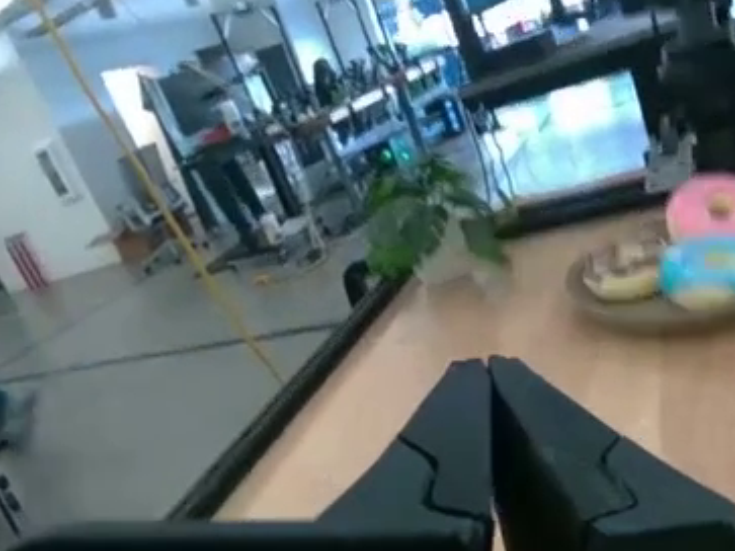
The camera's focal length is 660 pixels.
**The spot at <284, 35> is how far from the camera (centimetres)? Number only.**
484.2

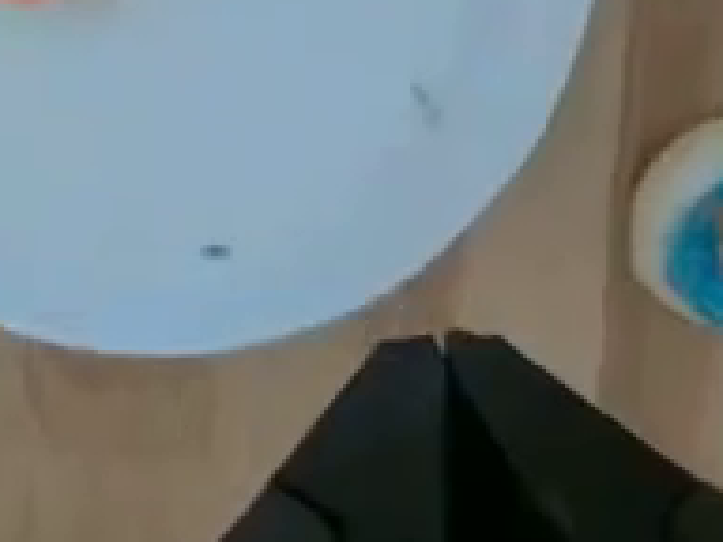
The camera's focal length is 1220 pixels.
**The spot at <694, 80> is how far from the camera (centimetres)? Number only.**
27.7

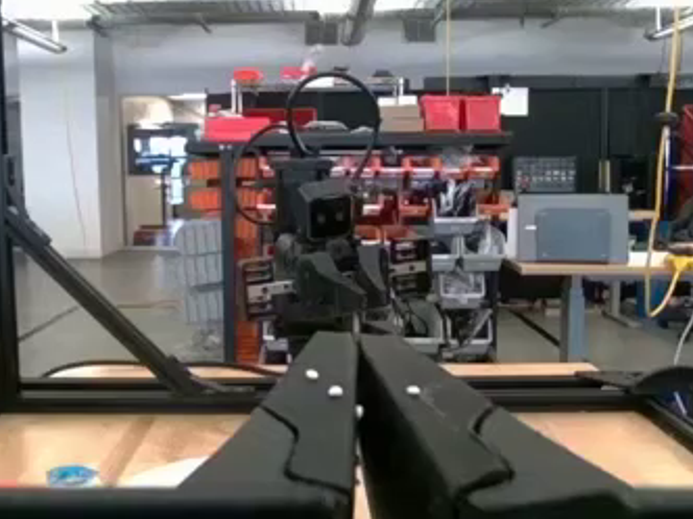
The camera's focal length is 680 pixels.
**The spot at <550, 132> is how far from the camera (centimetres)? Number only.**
368.2

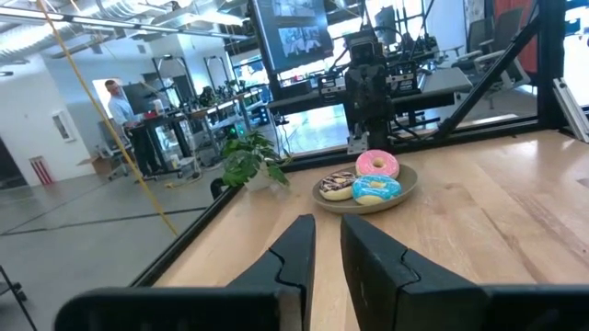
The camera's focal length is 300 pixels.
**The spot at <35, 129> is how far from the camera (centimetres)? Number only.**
466.8

